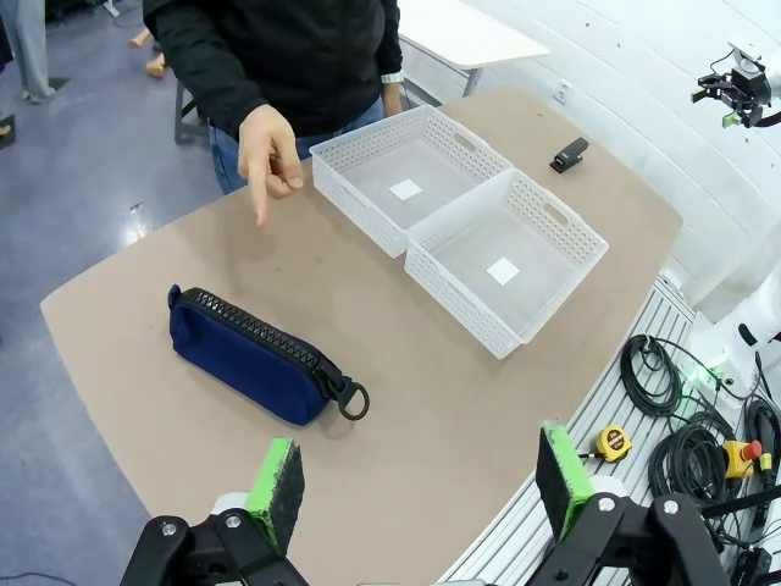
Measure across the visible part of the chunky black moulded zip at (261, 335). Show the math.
Real size ≈ 24.7 cm
Endpoints: (191, 288), (367, 408)
Size in pixels = √((367 - 191)² + (408 - 288)²) = 213 px
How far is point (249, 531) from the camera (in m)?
0.09
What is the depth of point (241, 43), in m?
0.60
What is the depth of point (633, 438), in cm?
72.7
